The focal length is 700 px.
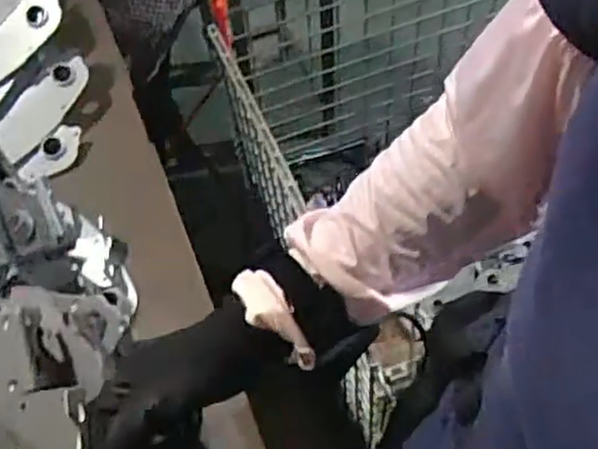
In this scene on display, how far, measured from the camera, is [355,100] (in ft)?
4.37

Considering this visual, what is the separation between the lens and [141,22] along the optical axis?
3.799ft

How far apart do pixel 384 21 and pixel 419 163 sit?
0.80m

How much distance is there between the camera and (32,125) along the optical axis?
2.510 ft

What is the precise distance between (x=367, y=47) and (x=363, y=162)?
30.8 cm

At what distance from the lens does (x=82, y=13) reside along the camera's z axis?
89.4cm

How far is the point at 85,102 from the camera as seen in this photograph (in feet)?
2.67

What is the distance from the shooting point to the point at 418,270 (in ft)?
1.52

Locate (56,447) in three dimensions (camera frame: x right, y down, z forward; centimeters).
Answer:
(-17.3, 15.8, 50.7)

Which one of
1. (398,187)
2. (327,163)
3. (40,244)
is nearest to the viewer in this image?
(398,187)

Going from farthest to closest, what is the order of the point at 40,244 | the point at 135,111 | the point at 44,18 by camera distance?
the point at 135,111
the point at 44,18
the point at 40,244

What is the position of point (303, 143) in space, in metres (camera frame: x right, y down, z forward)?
(0.009, -0.158, 1.362)

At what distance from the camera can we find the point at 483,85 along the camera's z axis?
0.37 meters

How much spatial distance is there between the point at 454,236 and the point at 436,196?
0.04 metres

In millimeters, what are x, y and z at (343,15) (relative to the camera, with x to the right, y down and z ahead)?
(72, -338, 1119)

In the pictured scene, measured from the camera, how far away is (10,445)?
0.50m

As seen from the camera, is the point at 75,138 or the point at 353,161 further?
the point at 353,161

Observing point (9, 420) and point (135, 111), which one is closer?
point (9, 420)

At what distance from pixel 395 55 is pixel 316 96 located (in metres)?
0.16

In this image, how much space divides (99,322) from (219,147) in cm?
112.0

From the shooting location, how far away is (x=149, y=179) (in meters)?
0.94

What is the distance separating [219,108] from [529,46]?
1.34 m

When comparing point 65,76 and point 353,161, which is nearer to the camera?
point 65,76
